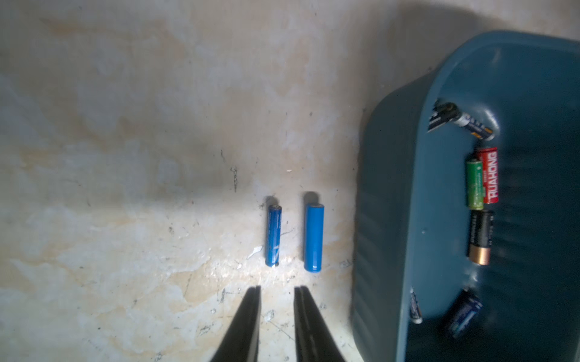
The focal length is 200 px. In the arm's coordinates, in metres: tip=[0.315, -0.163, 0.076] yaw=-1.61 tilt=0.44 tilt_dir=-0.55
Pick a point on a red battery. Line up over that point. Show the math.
Red battery: at (490, 175)
Going straight down, the gripper lands at: (267, 248)
Error right in the image ≈ 0.194 m
Error up in the image ≈ 0.048 m
Image right, in the arm's axes = (cos(yaw), sin(yaw)) = (cos(-1.61), sin(-1.61)) = (-0.039, -0.999)
Image up, in the arm's axes = (-sin(yaw), cos(yaw)) = (0.999, -0.039)
Move = error right × image right + error up × image up = 0.194 × (-0.039, -0.999) + 0.048 × (0.999, -0.039) = (0.040, -0.196) m
Target = tip + move = (0.315, -0.163) + (0.040, -0.196) = (0.355, -0.359) m
Length of the move = √(0.040² + (-0.196)²) = 0.200 m
Already lined up (within 0.02 m)? 0.200 ≥ 0.02, so no
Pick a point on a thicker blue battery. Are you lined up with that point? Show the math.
Thicker blue battery: at (313, 236)
Going straight down, the gripper lands at: (267, 248)
Error right in the image ≈ 0.033 m
Error up in the image ≈ 0.007 m
Image right, in the arm's axes = (cos(yaw), sin(yaw)) = (cos(-1.61), sin(-1.61)) = (-0.039, -0.999)
Image up, in the arm's axes = (-sin(yaw), cos(yaw)) = (0.999, -0.039)
Move = error right × image right + error up × image up = 0.033 × (-0.039, -0.999) + 0.007 × (0.999, -0.039) = (0.006, -0.033) m
Target = tip + move = (0.315, -0.163) + (0.006, -0.033) = (0.321, -0.196) m
Length of the move = √(0.006² + (-0.033)²) = 0.034 m
Lined up (within 0.02 m)? 0.034 ≥ 0.02, so no
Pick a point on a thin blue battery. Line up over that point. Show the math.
Thin blue battery: at (274, 234)
Going straight down, the gripper lands at: (267, 248)
Error right in the image ≈ 0.004 m
Error up in the image ≈ 0.010 m
Image right, in the arm's axes = (cos(yaw), sin(yaw)) = (cos(-1.61), sin(-1.61)) = (-0.039, -0.999)
Image up, in the arm's axes = (-sin(yaw), cos(yaw)) = (0.999, -0.039)
Move = error right × image right + error up × image up = 0.004 × (-0.039, -0.999) + 0.010 × (0.999, -0.039) = (0.010, -0.004) m
Target = tip + move = (0.315, -0.163) + (0.010, -0.004) = (0.325, -0.167) m
Length of the move = √(0.010² + (-0.004)²) = 0.011 m
Already lined up (within 0.02 m)? 0.011 < 0.02, so yes
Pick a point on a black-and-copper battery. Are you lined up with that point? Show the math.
Black-and-copper battery: at (481, 236)
Going straight down, the gripper lands at: (267, 248)
Error right in the image ≈ 0.196 m
Error up in the image ≈ -0.005 m, after correcting for the viewing angle (in raw pixels, the point is above the landing spot)
Image right, in the arm's axes = (cos(yaw), sin(yaw)) = (cos(-1.61), sin(-1.61)) = (-0.039, -0.999)
Image up, in the arm's axes = (-sin(yaw), cos(yaw)) = (0.999, -0.039)
Move = error right × image right + error up × image up = 0.196 × (-0.039, -0.999) + (-0.005) × (0.999, -0.039) = (-0.013, -0.196) m
Target = tip + move = (0.315, -0.163) + (-0.013, -0.196) = (0.302, -0.359) m
Length of the move = √((-0.013)² + (-0.196)²) = 0.196 m
Lined up (within 0.02 m)? 0.196 ≥ 0.02, so no
